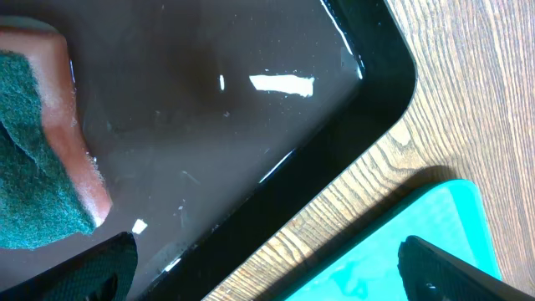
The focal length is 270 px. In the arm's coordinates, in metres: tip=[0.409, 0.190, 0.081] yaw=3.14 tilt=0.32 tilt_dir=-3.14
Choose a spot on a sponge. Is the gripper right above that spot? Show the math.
Sponge: pixel (34, 167)
Where the gripper would land: (224, 148)
Error right in the image ≈ -0.086 m
Error up in the image ≈ 0.014 m (measured parallel to the ground, though from here the point appears below the landing spot)
Image right, in the arm's axes = (cos(yaw), sin(yaw)) = (cos(3.14), sin(3.14)) = (-1.000, 0.002)
Image up, in the arm's axes = (-sin(yaw), cos(yaw)) = (-0.002, -1.000)
Move = error right × image right + error up × image up = -0.086 × (-1.000, 0.002) + 0.014 × (-0.002, -1.000) = (0.086, -0.014) m
Target = tip + move = (0.409, 0.190) + (0.086, -0.014) = (0.495, 0.176) m
Distance to move = √(0.086² + (-0.014)²) = 0.087 m
Lined up (within 0.02 m)? 0.087 ≥ 0.02, so no
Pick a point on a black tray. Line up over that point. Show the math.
Black tray: pixel (250, 150)
Where the gripper would land: (224, 148)
Error right in the image ≈ 0.016 m
Error up in the image ≈ -0.004 m
Image right, in the arm's axes = (cos(yaw), sin(yaw)) = (cos(3.14), sin(3.14)) = (-1.000, 0.002)
Image up, in the arm's axes = (-sin(yaw), cos(yaw)) = (-0.002, -1.000)
Move = error right × image right + error up × image up = 0.016 × (-1.000, 0.002) + (-0.004) × (-0.002, -1.000) = (-0.016, 0.004) m
Target = tip + move = (0.409, 0.190) + (-0.016, 0.004) = (0.393, 0.194) m
Distance to move = √((-0.016)² + 0.004²) = 0.016 m
Lined up to begin with (within 0.02 m)? 0.016 < 0.02, so yes
